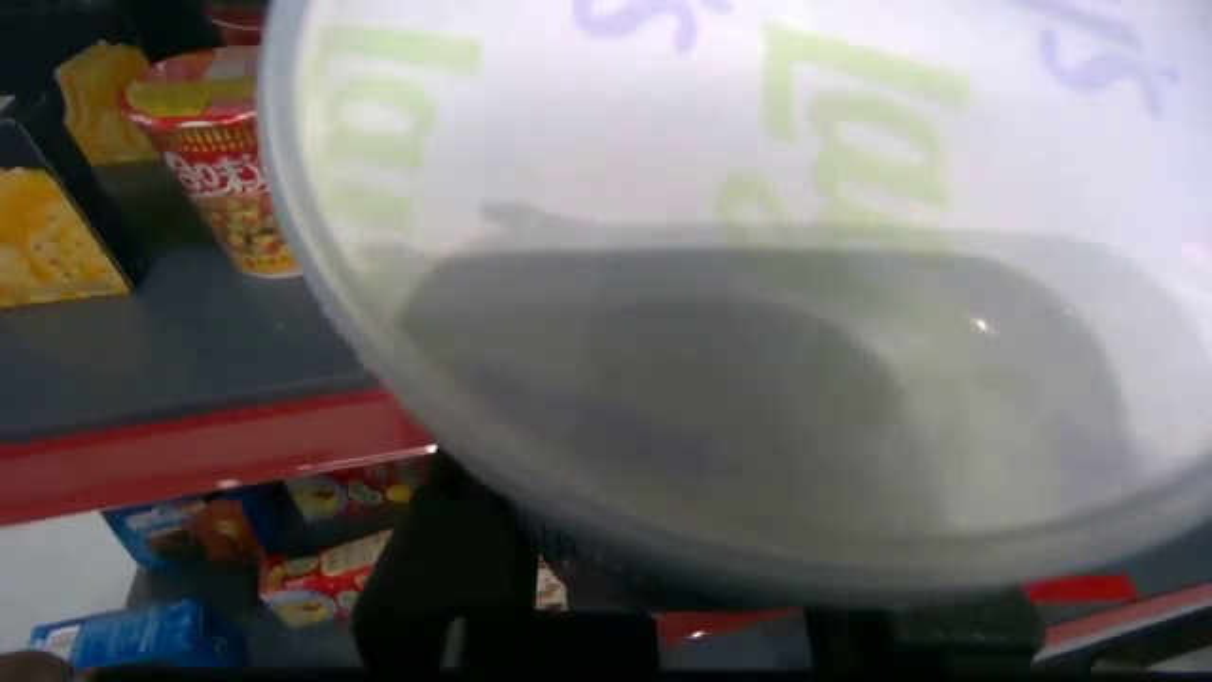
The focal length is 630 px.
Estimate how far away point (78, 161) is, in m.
0.30
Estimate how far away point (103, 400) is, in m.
0.29
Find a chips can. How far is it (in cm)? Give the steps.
Pixel: (192, 101)
Edges: (185, 56), (220, 240)
Span in the image = √((220 − 185)² + (240 − 56)²) = 187 px
Physical span ≈ 9.3 cm
Depth = focal length × physical span / span in the image = 630 × 9.3 / 187 = 31.3 cm
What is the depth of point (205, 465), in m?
0.30
